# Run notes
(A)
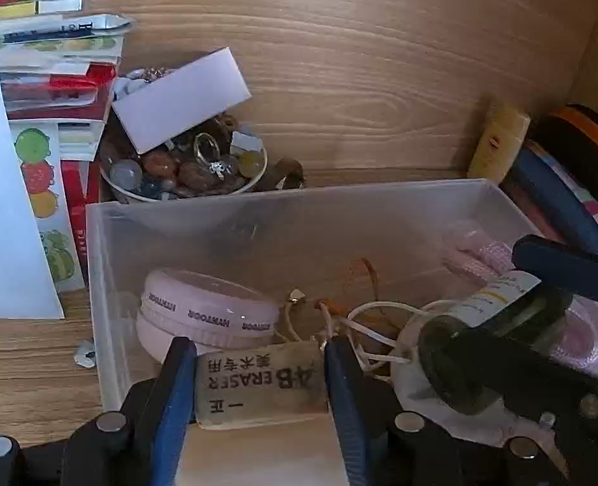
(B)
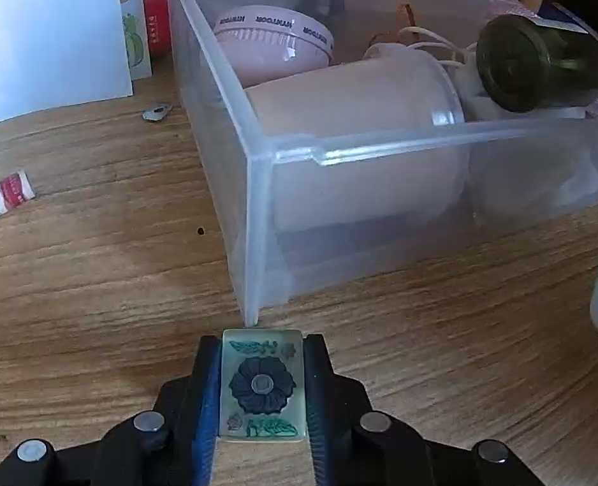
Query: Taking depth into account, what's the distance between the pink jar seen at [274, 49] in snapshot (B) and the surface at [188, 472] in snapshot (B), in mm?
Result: Best guess: 159 mm.
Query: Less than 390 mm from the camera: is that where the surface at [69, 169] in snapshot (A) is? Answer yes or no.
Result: yes
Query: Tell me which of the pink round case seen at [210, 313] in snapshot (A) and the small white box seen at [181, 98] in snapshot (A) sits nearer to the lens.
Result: Pretty sure it's the pink round case.
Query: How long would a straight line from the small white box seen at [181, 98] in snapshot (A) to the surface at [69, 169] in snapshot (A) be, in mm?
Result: ~72 mm
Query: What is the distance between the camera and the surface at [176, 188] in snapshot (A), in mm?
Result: Depth: 208 mm.
